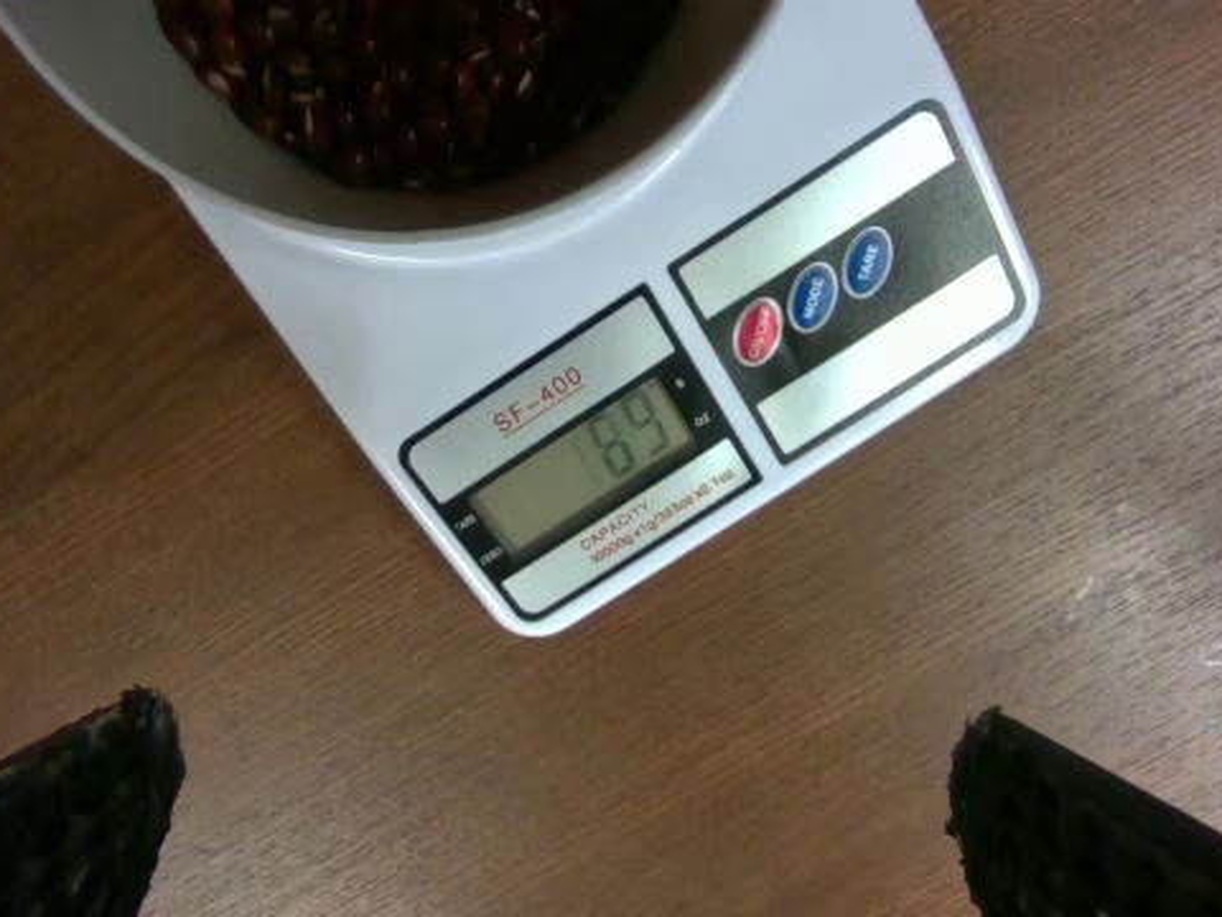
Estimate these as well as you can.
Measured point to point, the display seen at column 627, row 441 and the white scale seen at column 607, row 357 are 2.1 cm apart.
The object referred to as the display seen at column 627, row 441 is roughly 5.2 cm long.
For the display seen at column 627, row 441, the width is 1.9 cm.
